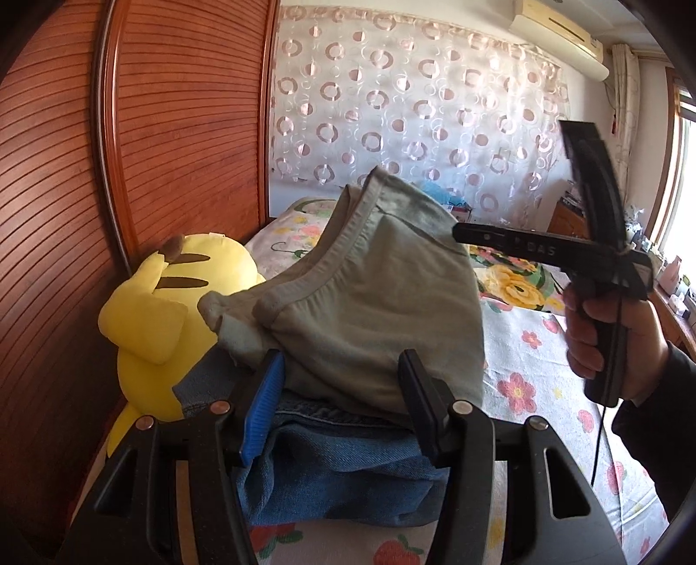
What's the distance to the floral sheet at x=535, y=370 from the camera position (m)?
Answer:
0.247 meters
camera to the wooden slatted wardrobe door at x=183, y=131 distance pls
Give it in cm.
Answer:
46.9 centimeters
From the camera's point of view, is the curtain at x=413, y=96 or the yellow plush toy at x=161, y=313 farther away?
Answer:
the curtain
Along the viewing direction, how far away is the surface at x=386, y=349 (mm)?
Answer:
126 millimeters
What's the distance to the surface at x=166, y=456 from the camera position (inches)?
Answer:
2.3 inches
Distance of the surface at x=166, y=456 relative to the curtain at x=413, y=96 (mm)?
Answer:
1971 millimeters
